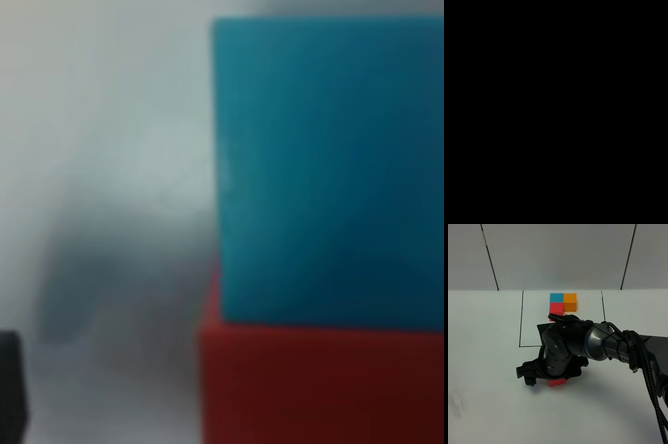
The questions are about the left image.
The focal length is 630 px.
TCP delta to the blue cube located at (x=371, y=173) ... 0.7 inches right; 1.8 inches up; 1.1 inches back
the red cube located at (x=355, y=386) left-right offset ... 0.6 inches right
